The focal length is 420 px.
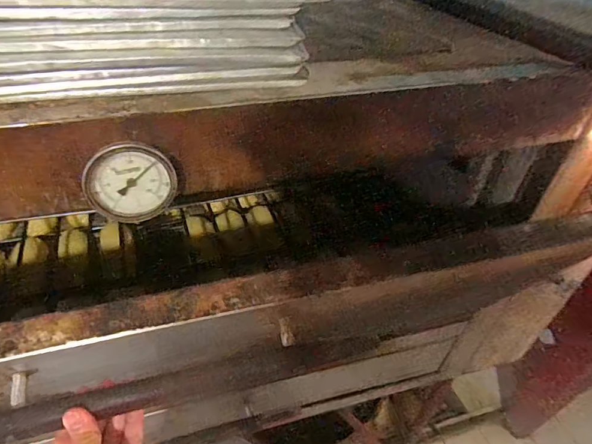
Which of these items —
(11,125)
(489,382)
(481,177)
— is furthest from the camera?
(489,382)

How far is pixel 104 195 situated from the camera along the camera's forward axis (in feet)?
1.240

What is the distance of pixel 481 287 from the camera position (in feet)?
2.775

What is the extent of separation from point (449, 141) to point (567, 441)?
1.409 m

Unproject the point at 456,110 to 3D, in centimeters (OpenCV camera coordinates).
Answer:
(25.7, -18.0, 70.3)

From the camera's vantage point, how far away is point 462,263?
2.703ft

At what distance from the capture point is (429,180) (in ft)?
2.617

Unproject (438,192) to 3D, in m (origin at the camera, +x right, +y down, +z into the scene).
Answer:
(0.258, -0.053, 0.796)

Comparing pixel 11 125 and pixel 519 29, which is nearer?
pixel 11 125

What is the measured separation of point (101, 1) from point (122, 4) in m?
0.017

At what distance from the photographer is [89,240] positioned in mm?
834

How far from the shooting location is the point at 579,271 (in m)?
0.857

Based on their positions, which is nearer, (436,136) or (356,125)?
(436,136)

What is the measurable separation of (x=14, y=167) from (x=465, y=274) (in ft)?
2.522

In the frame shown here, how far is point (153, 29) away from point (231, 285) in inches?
9.49

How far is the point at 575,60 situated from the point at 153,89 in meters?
0.502

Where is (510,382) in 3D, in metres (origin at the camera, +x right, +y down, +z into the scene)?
(0.778, 0.587, 1.615)

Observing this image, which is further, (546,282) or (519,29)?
(546,282)

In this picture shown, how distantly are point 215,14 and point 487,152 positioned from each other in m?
0.506

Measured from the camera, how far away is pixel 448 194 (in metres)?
0.781

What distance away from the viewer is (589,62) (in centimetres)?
53.0

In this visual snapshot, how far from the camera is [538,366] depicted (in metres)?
1.484

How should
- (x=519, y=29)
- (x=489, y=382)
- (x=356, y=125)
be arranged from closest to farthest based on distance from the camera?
(x=519, y=29) → (x=356, y=125) → (x=489, y=382)
